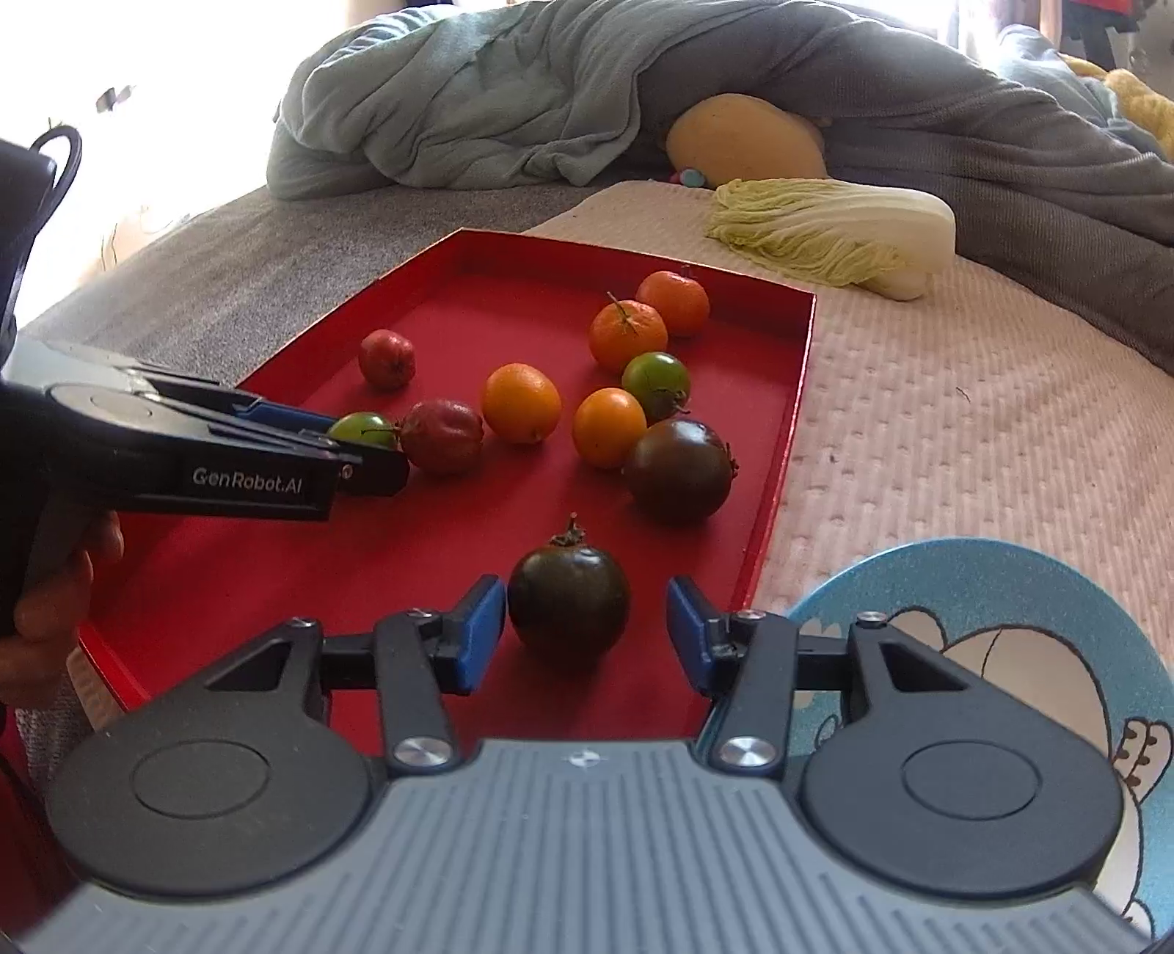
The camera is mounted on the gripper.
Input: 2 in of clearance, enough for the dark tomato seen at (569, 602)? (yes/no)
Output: yes
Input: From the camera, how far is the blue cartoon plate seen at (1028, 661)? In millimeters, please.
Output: 142 mm
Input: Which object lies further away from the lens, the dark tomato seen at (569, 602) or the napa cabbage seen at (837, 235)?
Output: the napa cabbage
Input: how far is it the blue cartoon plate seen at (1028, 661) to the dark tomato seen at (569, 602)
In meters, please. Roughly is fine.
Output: 0.16 m
